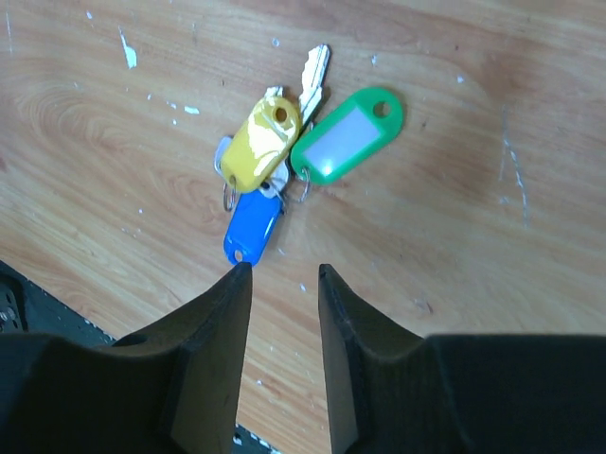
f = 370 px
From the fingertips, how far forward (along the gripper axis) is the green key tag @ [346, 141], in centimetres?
Approx. 3.0cm.
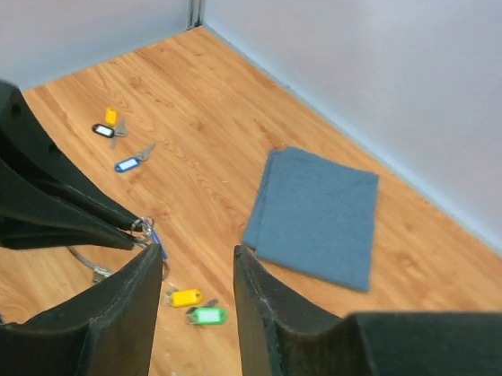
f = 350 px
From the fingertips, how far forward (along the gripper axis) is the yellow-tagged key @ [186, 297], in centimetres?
Approx. 15.1cm.
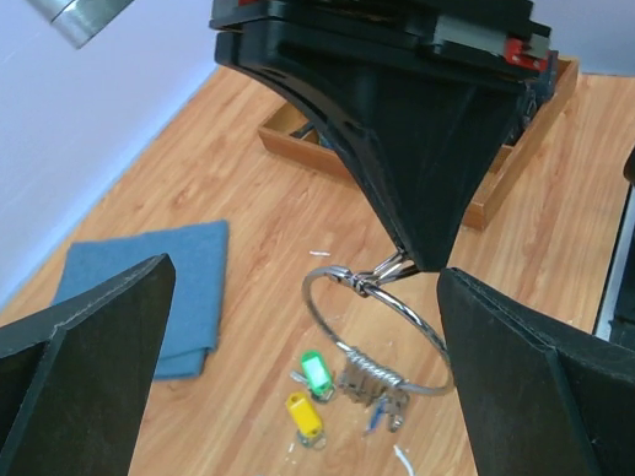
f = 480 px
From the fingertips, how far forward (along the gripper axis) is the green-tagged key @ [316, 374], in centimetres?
Approx. 10.4cm.
